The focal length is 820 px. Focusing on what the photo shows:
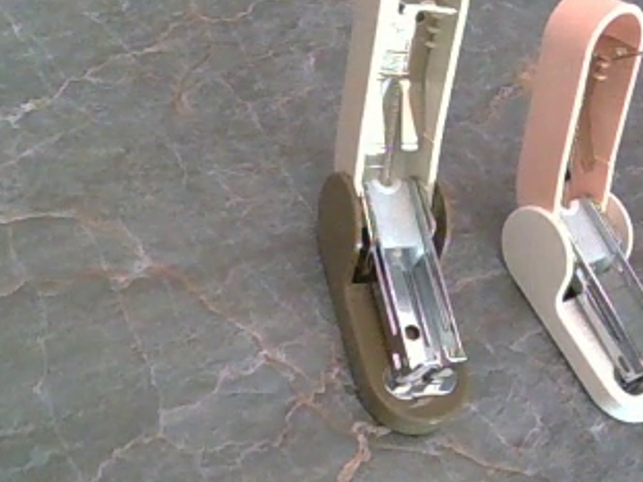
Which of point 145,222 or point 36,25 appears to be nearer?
point 145,222

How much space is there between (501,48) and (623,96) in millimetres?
86

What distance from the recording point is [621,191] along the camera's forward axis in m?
0.264

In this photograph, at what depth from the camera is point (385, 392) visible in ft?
0.621

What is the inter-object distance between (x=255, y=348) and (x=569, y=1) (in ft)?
0.374

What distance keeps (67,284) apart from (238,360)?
0.140 feet

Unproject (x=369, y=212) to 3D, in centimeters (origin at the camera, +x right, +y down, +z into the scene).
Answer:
(1.2, -0.7, 20.0)

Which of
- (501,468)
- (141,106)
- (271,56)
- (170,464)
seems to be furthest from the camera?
(271,56)

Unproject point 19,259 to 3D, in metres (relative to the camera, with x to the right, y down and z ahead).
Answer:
(-0.068, 0.005, 0.192)

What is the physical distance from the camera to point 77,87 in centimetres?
22.4

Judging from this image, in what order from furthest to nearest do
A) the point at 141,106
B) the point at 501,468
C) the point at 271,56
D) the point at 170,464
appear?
1. the point at 271,56
2. the point at 141,106
3. the point at 501,468
4. the point at 170,464

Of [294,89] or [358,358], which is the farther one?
[294,89]

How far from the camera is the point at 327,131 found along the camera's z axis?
24.1 cm

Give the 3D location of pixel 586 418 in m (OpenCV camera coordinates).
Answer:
(0.071, 0.048, 0.211)

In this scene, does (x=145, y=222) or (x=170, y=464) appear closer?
(x=170, y=464)

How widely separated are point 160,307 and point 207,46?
0.290ft

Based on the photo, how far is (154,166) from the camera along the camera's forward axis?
0.217m

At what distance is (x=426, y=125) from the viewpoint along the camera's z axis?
0.203 m

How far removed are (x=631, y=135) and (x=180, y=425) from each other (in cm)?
19.0

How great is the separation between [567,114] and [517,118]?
0.227ft

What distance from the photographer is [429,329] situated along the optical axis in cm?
19.0

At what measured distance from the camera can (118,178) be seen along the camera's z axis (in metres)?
0.212

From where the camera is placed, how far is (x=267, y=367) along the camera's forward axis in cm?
19.4
